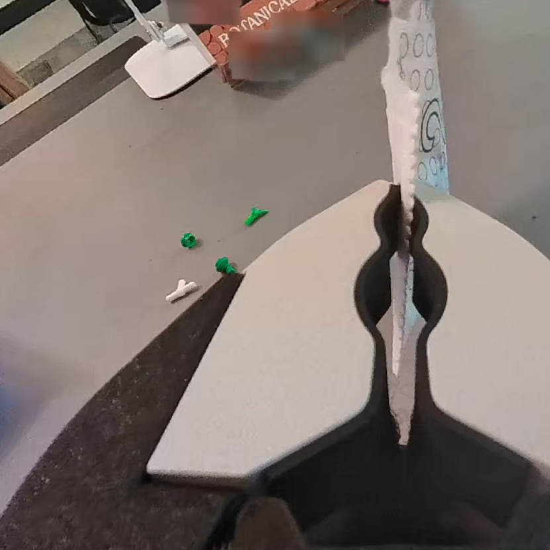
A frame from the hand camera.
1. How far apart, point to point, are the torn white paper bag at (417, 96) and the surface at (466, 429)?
8.9 centimetres.
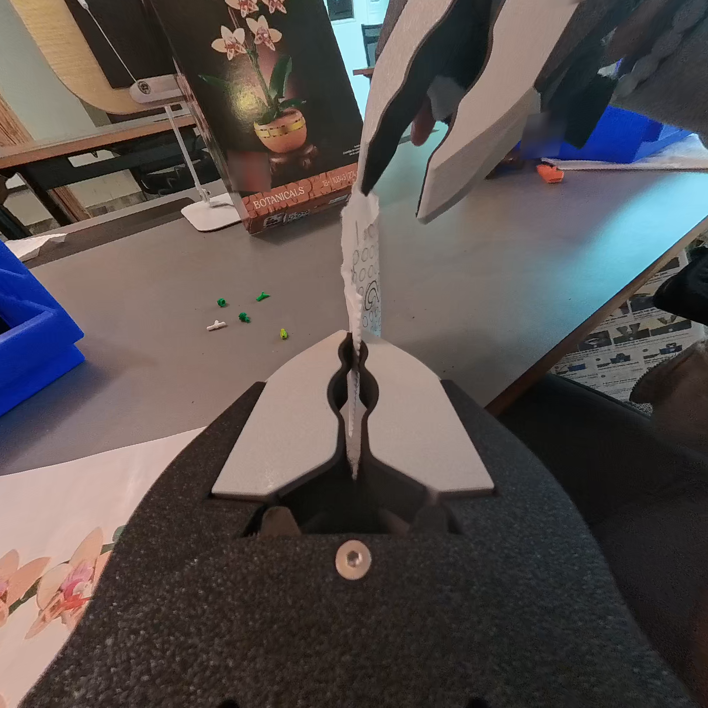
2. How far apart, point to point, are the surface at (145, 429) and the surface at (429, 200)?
21.4 centimetres.
